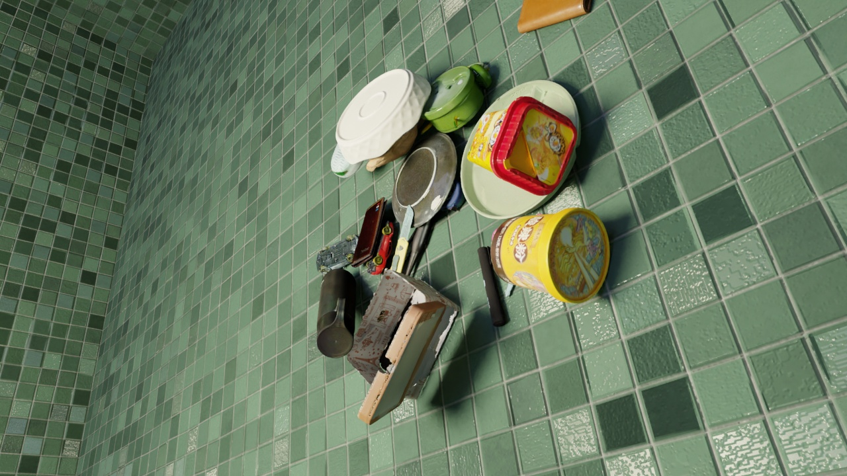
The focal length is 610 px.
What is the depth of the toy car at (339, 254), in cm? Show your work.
Edges: (316, 264), (356, 244)
Physical size parallel to the image plane ~ 9.3 cm
Size in the image = sqrt((356 - 316)**2 + (264 - 244)**2) = 45 px
Depth = focal length * physical size / size in the image = 610 * 9.3 / 45 = 126.1 cm
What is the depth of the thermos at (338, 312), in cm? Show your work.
Edges: (338, 267), (335, 358)
Physical size parallel to the image plane ~ 16.0 cm
Size in the image = sqrt((338 - 335)**2 + (358 - 267)**2) = 91 px
Depth = focal length * physical size / size in the image = 610 * 16.0 / 91 = 107.3 cm
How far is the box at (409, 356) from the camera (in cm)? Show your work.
Edges: (424, 281), (361, 421)
Physical size parallel to the image plane ~ 23.6 cm
Size in the image = sqrt((424 - 361)**2 + (421 - 281)**2) = 154 px
Depth = focal length * physical size / size in the image = 610 * 23.6 / 154 = 93.5 cm
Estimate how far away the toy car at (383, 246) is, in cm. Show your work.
Edges: (392, 222), (370, 274)
Physical size parallel to the image plane ~ 10.5 cm
Size in the image = sqrt((392 - 370)**2 + (274 - 222)**2) = 56 px
Depth = focal length * physical size / size in the image = 610 * 10.5 / 56 = 114.4 cm
